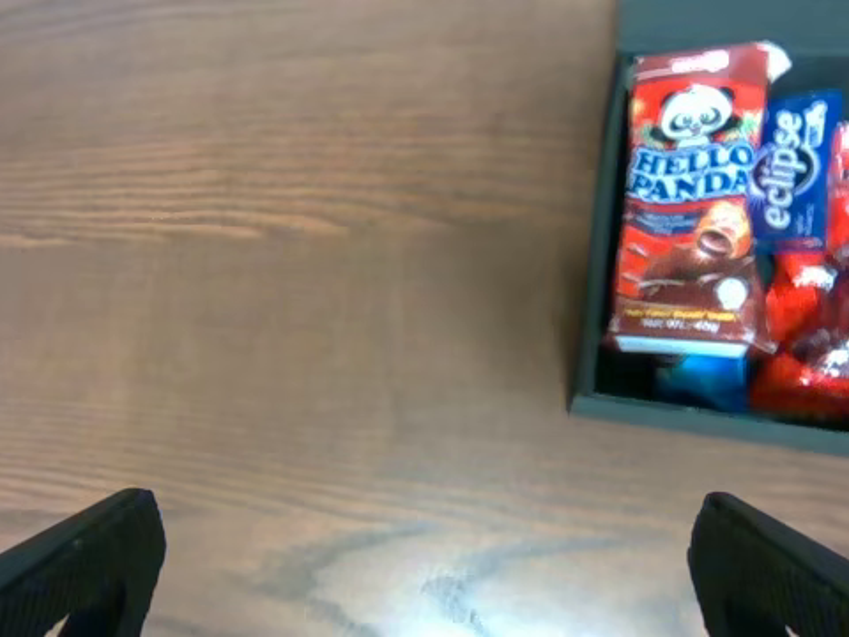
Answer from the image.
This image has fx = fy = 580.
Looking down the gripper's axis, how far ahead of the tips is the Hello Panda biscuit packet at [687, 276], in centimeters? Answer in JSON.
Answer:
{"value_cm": 16.4}
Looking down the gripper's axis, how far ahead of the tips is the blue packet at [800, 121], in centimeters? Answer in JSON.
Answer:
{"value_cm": 23.6}
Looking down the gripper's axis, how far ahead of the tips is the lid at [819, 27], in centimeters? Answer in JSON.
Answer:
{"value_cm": 23.9}
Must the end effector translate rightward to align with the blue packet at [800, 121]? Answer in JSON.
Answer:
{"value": true}
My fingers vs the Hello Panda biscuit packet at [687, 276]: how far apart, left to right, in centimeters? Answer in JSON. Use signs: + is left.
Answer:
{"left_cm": -11.7}
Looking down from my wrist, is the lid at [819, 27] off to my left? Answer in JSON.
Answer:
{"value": false}
